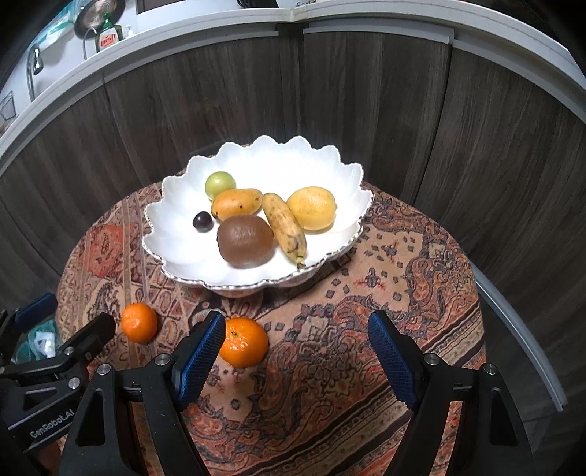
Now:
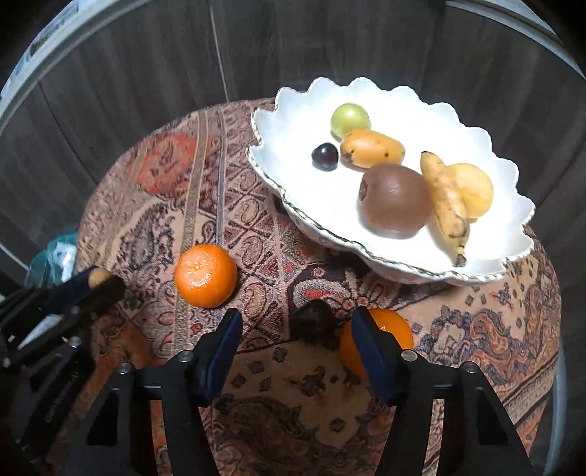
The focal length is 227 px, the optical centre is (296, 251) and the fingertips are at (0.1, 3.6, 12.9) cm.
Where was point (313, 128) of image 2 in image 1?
[195, 198]
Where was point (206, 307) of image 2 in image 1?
[142, 341]
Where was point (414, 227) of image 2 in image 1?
[261, 255]
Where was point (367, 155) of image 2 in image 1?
[227, 212]
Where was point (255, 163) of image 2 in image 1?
[146, 247]
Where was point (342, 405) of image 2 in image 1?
[234, 389]
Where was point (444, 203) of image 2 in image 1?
[278, 230]
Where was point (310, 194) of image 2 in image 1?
[192, 254]
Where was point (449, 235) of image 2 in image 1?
[287, 251]
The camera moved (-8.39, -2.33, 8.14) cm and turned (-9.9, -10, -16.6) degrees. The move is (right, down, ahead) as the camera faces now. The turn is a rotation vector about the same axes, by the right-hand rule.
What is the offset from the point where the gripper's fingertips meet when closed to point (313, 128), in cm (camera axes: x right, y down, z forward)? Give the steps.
Same point in image 1: (195, 198)
Lens distortion: too large to triangulate
Depth by eye: about 23.1 cm
Right of the camera: about 1.9 cm
Down from the camera: about -14.0 cm
From the fingertips = (right, down, depth) - fingertips = (1.9, -14.0, 23.1) - (0.1, 3.6, 12.9) = (1.8, -17.6, 10.2) cm
Between the fingers? no
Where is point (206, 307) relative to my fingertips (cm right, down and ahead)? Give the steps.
Same point in image 1: (142, 341)
Lens distortion: too large to triangulate
Depth by eye: about 14.4 cm
Right of the camera: about -6.2 cm
Down from the camera: about 3.8 cm
From the fingertips = (right, down, depth) - fingertips = (-6.2, 3.8, 14.4) - (0.1, 3.6, 12.9) = (-6.3, 0.2, 1.5) cm
Between the fingers? no
